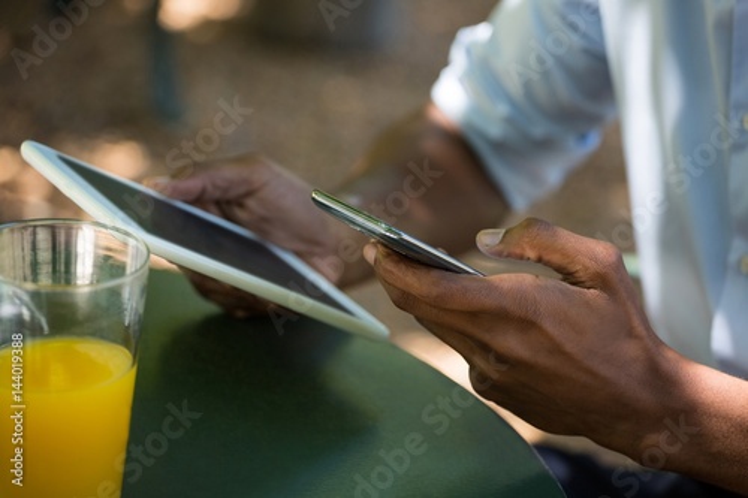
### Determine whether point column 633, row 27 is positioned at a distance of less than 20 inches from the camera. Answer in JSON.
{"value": false}

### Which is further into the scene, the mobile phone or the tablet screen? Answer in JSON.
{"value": "tablet screen"}

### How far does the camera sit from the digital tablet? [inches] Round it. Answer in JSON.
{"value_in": 40}

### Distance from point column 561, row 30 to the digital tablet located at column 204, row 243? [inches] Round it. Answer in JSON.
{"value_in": 16}

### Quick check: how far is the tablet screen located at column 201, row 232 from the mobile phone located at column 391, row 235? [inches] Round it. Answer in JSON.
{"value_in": 8}

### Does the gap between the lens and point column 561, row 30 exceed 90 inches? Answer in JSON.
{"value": false}

